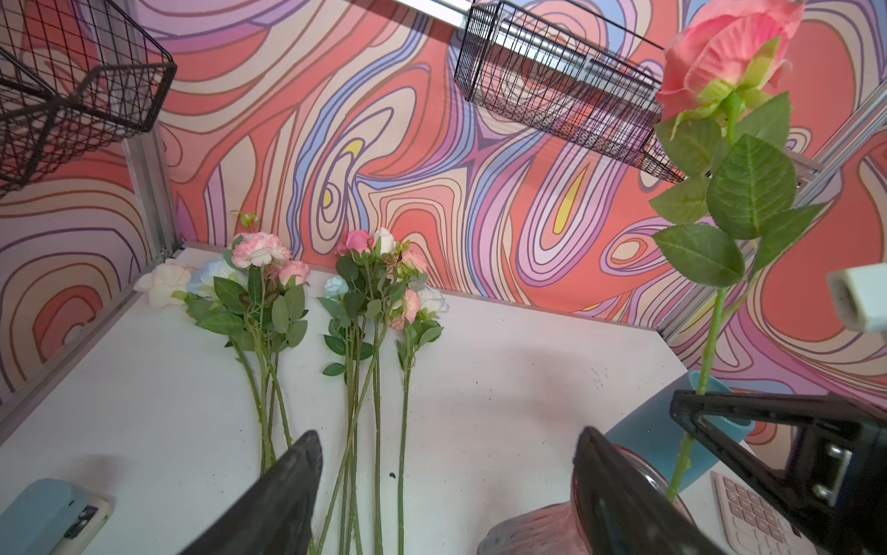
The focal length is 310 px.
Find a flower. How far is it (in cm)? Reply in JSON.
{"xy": [260, 247], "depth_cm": 45.9}
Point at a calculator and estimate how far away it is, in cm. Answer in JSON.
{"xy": [759, 530], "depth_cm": 46.5}
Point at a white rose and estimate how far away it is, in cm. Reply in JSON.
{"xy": [383, 237], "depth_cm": 59.2}
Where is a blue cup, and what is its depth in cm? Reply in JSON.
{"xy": [645, 432], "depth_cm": 38.9}
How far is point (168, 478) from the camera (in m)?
0.317
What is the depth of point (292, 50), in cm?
44.9
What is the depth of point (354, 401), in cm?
42.4
